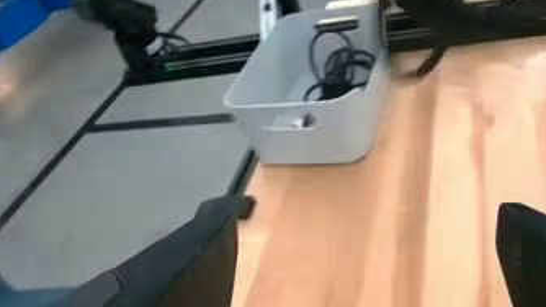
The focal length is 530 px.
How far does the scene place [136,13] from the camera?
740mm

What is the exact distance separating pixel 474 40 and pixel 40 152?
231.6 cm

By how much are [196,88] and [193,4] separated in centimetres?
111.1

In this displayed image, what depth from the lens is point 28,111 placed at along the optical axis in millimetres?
2925

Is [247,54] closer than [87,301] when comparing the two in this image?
No

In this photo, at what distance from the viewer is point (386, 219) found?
445 mm

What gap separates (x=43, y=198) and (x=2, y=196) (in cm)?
24.1

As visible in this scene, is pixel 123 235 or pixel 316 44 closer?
pixel 316 44

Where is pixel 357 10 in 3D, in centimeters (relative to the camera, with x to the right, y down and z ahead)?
(9.9, -16.7, 60.5)

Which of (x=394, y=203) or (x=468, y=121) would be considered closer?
(x=394, y=203)

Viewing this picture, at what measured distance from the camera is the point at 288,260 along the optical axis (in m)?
0.447

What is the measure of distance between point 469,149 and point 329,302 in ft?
0.642

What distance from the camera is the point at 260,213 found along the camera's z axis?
50.4 cm

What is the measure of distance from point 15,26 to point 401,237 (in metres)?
3.134

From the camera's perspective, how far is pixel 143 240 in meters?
1.801

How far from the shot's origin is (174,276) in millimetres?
75

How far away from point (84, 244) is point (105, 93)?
112.8cm

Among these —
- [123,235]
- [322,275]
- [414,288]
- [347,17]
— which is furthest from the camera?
[123,235]

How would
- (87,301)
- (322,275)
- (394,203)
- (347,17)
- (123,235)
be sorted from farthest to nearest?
(123,235)
(347,17)
(394,203)
(322,275)
(87,301)

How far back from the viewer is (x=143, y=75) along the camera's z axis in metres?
0.788

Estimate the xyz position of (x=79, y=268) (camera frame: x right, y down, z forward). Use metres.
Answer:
(-0.630, 0.376, 1.797)

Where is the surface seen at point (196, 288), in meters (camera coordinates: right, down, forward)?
(-0.011, 0.020, 0.082)

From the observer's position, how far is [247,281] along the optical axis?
1.457 feet
